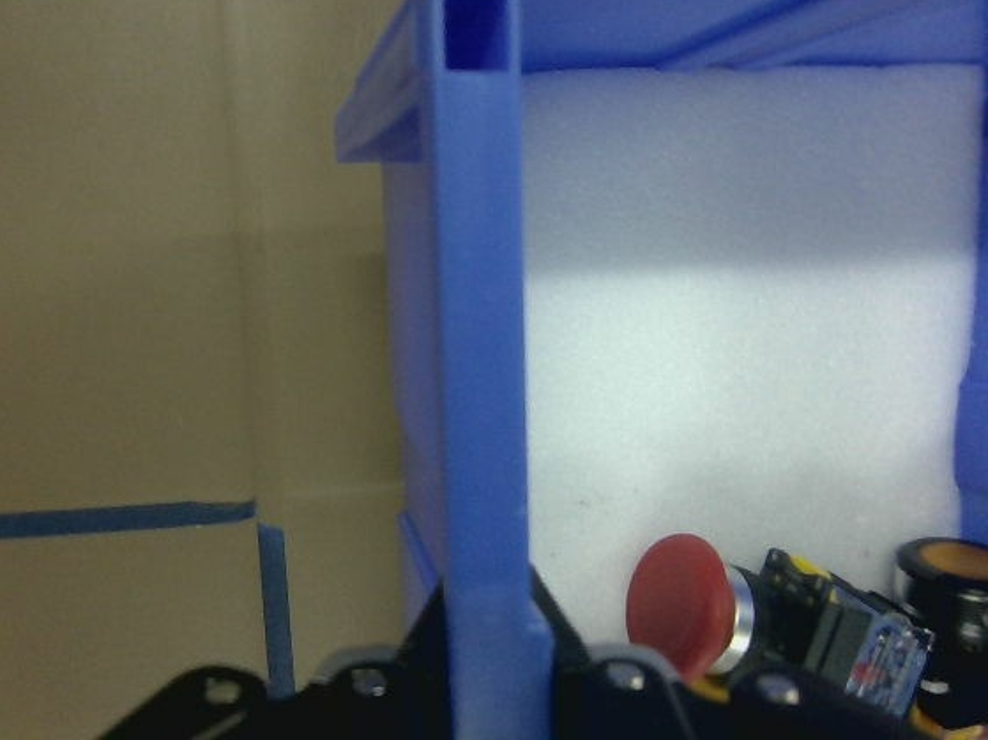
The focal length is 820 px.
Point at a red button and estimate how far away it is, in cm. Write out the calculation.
Location: (686, 597)
Endpoints: (635, 568), (732, 636)
Apparent size = √((732 - 635)² + (636 - 568)²) = 118 px
True size ≈ 4.0 cm
Depth = focal length · true size / apparent size = 820 · 4.0 / 118 = 27.8 cm
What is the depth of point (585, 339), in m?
0.273
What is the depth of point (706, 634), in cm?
25.8
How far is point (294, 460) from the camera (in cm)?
31.8
